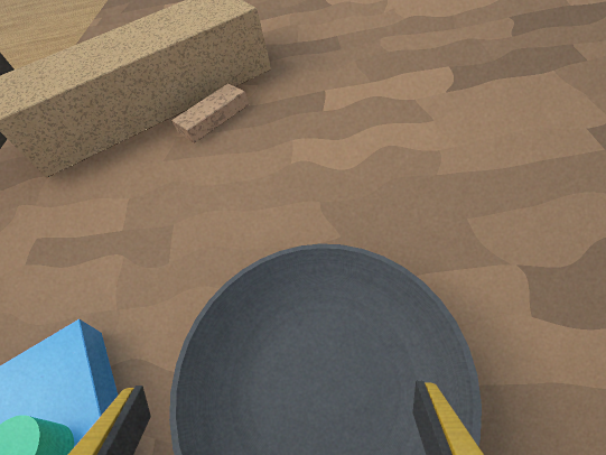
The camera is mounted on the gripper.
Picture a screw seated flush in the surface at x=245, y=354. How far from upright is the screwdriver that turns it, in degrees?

approx. 20 degrees

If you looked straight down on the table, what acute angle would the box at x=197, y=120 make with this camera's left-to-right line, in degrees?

approx. 46 degrees

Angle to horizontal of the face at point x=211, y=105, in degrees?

approx. 1 degree

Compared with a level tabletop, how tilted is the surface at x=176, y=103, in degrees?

approx. 90 degrees

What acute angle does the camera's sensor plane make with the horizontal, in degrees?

approx. 38 degrees

